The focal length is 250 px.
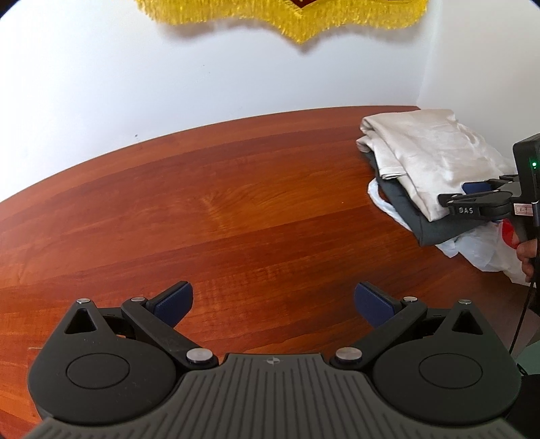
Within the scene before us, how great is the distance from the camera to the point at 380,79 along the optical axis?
23.14 inches

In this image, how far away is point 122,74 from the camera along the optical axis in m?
0.402

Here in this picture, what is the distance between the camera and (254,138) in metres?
0.517

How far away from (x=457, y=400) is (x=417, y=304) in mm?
54

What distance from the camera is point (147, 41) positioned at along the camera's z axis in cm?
36.9

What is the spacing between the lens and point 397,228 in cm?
36.1

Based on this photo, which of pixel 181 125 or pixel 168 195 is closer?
pixel 168 195

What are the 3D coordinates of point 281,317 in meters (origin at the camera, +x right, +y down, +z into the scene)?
(0.007, 0.110, 0.280)

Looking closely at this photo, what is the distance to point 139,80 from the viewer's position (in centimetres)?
42.8

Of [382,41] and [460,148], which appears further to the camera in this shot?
[382,41]

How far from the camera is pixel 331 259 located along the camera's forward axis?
1.083 feet

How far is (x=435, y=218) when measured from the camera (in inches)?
12.23

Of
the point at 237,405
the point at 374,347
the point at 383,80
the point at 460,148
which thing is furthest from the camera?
the point at 383,80

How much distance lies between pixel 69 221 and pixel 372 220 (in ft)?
1.836

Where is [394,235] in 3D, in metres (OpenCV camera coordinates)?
(0.178, 0.018, 0.353)

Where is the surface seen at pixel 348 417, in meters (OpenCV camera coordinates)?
(0.015, 0.039, 0.039)

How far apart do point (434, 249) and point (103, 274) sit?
507 millimetres

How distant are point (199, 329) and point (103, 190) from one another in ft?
1.191

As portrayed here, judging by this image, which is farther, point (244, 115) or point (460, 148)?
point (244, 115)

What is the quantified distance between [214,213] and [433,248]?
346 mm

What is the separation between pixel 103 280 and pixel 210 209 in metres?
0.204

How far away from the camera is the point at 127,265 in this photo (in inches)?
12.72

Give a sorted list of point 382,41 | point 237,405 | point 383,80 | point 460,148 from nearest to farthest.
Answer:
1. point 237,405
2. point 460,148
3. point 382,41
4. point 383,80
